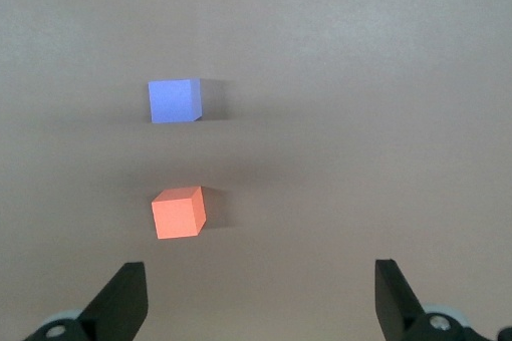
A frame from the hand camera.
What would you say the width of the blue block is in centimetres? Digits only.
7.2
